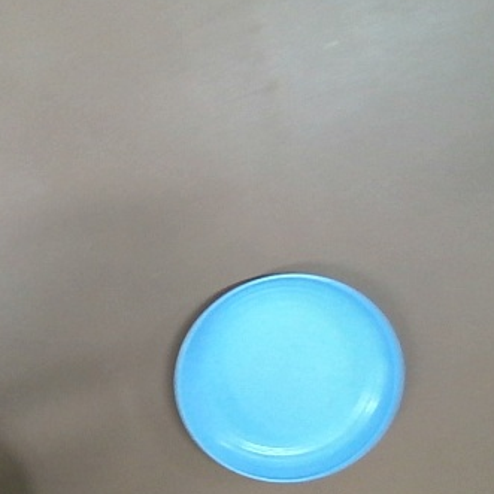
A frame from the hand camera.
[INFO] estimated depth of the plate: 52.0 cm
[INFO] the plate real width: 19.9 cm
